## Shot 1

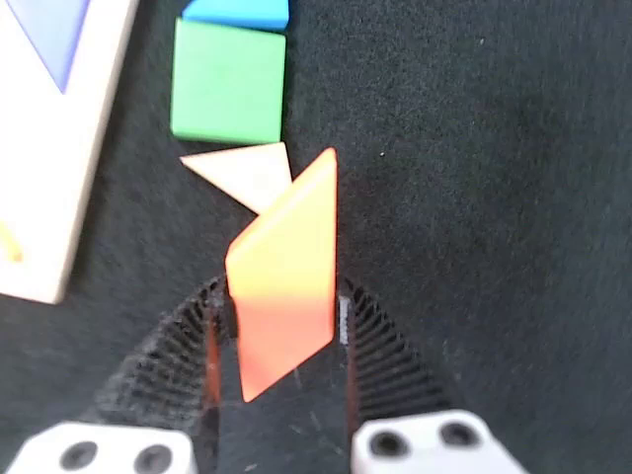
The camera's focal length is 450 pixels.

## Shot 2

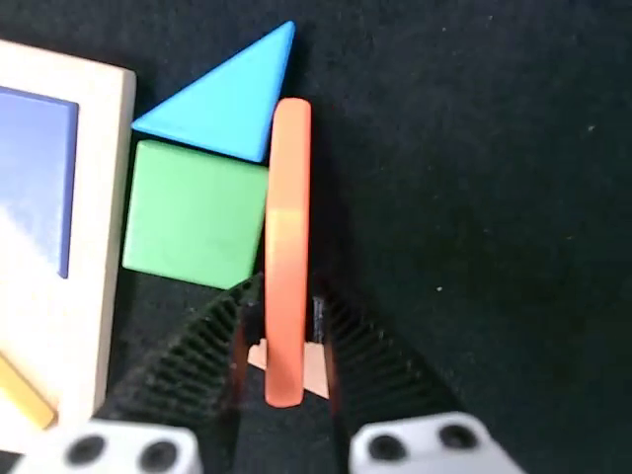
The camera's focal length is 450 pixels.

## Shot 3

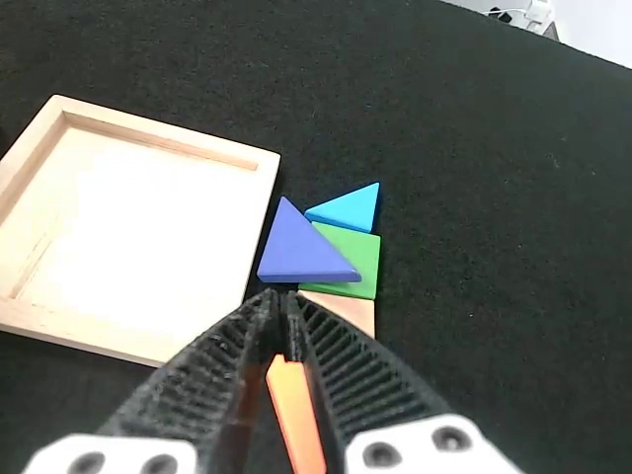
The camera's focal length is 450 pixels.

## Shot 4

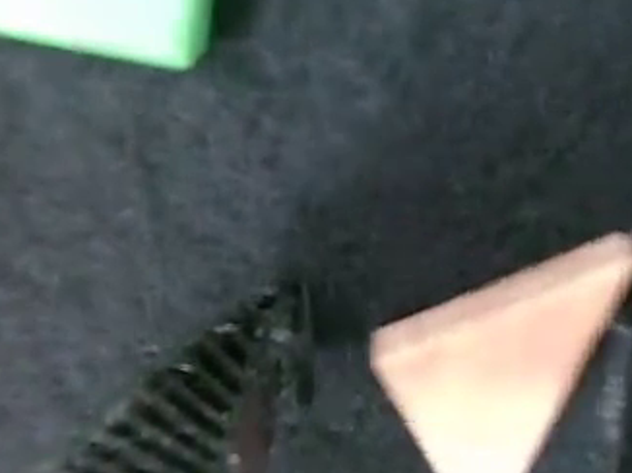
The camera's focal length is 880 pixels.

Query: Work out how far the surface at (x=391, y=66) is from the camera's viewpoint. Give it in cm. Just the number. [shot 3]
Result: 30.5
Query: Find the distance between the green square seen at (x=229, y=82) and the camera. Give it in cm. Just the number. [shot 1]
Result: 15.2
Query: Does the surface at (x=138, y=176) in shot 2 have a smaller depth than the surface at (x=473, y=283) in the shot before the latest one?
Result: yes
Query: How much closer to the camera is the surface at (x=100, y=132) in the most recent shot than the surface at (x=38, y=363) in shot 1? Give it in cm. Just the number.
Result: 4.4
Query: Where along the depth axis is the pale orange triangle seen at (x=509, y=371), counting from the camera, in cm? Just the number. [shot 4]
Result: 11.2
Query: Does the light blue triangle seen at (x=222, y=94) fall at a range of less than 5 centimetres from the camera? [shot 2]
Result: no
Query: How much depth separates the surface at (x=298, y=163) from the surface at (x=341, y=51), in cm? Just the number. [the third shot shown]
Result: 5.8
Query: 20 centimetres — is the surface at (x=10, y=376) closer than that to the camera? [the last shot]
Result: yes
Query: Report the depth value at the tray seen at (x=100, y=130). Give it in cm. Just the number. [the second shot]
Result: 11.9
